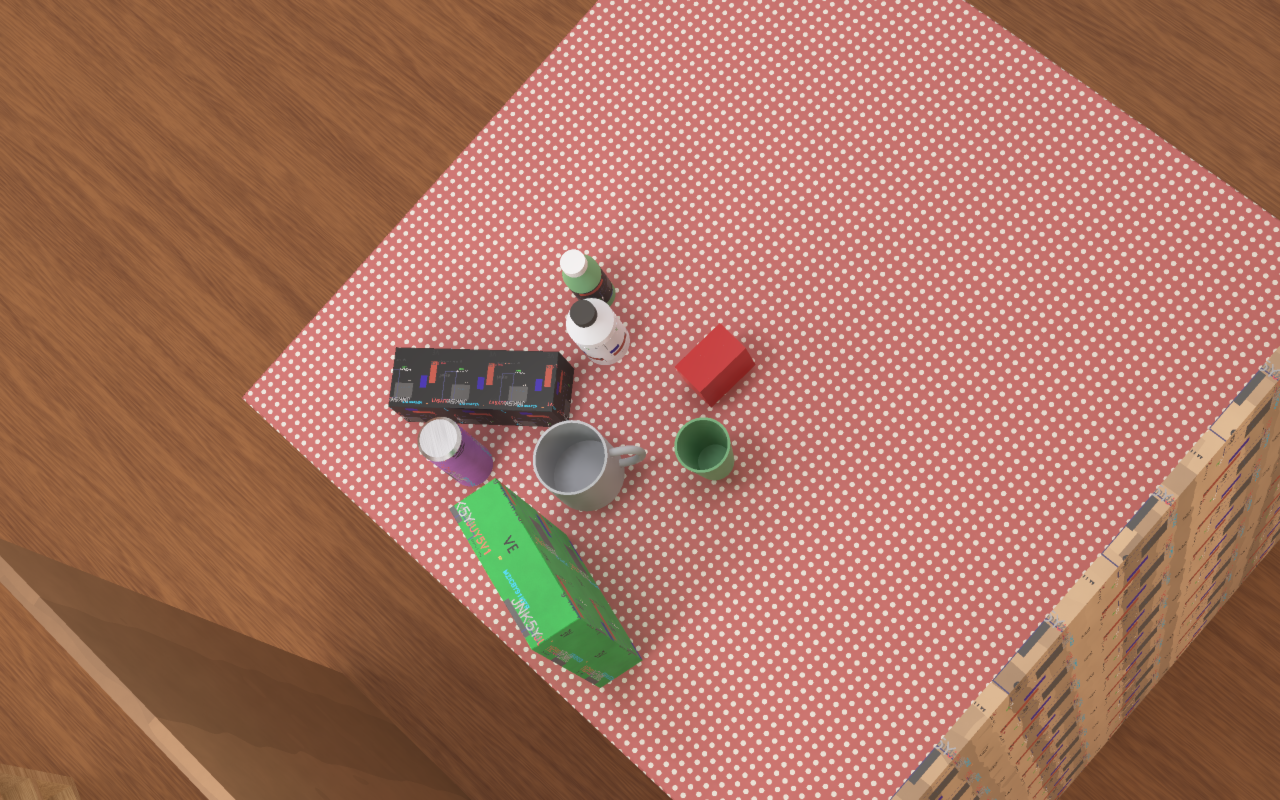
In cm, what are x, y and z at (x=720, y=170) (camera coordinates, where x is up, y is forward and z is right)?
(28.1, 249.0, 9.8)

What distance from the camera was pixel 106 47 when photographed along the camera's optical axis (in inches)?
151.21

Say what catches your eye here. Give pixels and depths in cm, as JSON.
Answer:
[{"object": "bottle", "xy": [586, 277], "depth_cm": 238.3}]

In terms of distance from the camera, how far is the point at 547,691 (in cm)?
331.3

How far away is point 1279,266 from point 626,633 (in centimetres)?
85.3

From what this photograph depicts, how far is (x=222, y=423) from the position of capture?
3.575m

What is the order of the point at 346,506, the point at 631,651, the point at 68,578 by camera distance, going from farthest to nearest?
1. the point at 346,506
2. the point at 68,578
3. the point at 631,651

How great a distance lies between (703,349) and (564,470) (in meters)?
0.227

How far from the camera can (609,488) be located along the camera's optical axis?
2373 mm

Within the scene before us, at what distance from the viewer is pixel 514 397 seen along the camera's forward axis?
2.391 m

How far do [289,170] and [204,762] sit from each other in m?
1.703

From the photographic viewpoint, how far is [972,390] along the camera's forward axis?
7.696 feet

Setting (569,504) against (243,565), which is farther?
(243,565)

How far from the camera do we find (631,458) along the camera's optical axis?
7.833 feet

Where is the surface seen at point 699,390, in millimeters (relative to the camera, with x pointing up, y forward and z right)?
(11, 2348, 69)

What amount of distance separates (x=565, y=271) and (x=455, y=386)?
0.193 m

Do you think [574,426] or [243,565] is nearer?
[574,426]

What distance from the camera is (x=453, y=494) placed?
96.61 inches
